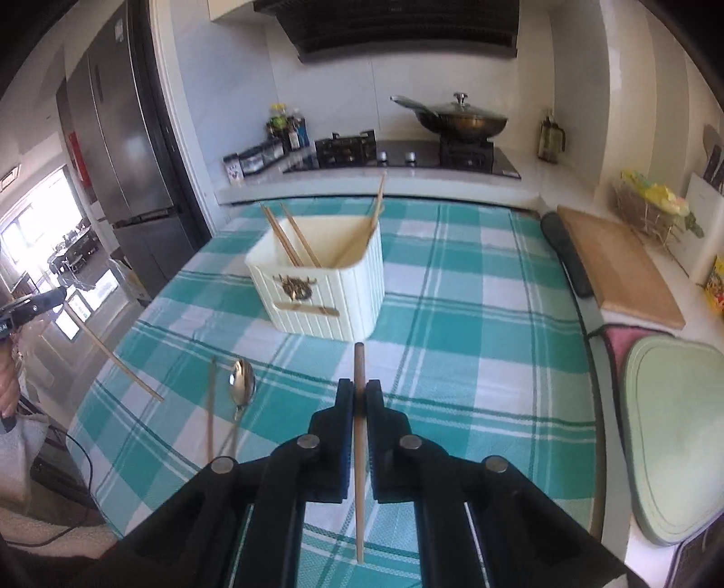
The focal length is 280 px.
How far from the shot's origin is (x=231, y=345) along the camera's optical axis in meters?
0.41

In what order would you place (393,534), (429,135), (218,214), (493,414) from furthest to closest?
1. (429,135)
2. (218,214)
3. (493,414)
4. (393,534)

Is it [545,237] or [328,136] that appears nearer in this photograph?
[545,237]

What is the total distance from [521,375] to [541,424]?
7.3cm

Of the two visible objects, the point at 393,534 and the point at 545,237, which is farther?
the point at 545,237

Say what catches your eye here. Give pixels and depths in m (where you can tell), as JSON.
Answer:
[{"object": "loose chopstick", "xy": [211, 407], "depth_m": 0.330}, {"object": "wooden cutting board", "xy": [620, 267]}, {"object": "fridge", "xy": [122, 149]}, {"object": "green mat", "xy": [674, 430]}, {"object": "box", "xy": [326, 294], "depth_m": 0.325}, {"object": "metal spoon", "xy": [242, 385], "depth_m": 0.334}]

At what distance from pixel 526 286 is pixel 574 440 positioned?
0.27 meters

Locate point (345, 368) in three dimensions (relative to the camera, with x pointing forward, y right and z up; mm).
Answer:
(355, -15, -72)

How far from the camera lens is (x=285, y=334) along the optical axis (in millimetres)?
410

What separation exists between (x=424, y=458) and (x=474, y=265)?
463mm

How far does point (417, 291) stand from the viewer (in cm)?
43.9

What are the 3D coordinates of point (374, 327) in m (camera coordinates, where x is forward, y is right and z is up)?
(0.393, 0.025, -0.020)

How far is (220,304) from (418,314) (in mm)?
357

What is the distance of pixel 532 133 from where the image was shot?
2.704ft

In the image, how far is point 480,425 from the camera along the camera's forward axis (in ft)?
0.90

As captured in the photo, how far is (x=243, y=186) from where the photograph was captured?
32.12 inches

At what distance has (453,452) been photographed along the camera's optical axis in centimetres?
25.8

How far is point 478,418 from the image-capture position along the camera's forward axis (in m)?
0.28
